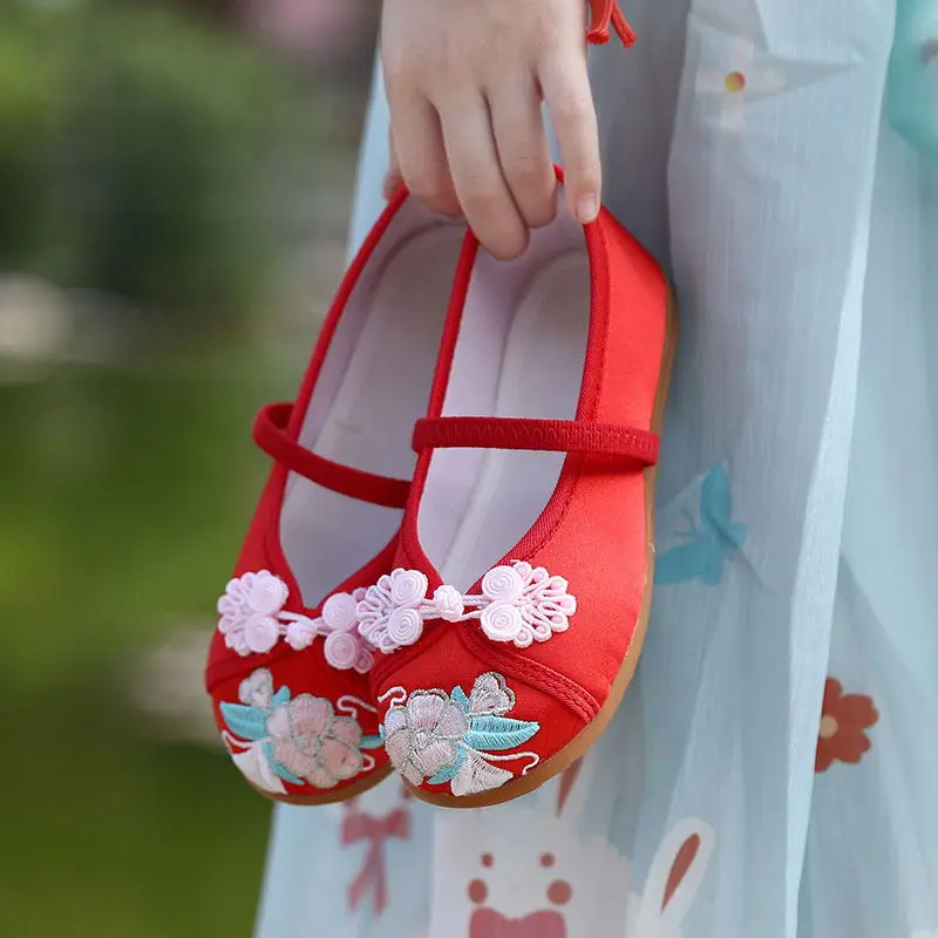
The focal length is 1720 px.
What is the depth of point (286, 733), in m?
0.453
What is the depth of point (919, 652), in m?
0.461
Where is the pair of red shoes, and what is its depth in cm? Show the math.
Pixel: (460, 534)
Edges: (347, 796), (558, 187)
Size in the image = √((558 - 347)² + (796 - 187)²) = 645 px
Real size ≈ 17.4 cm
Distance = focal length × real size / size in the image = 1720 × 17.4 / 645 = 46.4 cm
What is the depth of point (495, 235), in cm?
47.2
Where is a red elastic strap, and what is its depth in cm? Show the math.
Pixel: (536, 436)
Edges: (414, 429), (658, 443)
Size in the image = √((658 - 414)² + (443 - 429)²) = 244 px
Real size ≈ 6.4 cm
Distance = focal length × real size / size in the image = 1720 × 6.4 / 244 = 45.1 cm
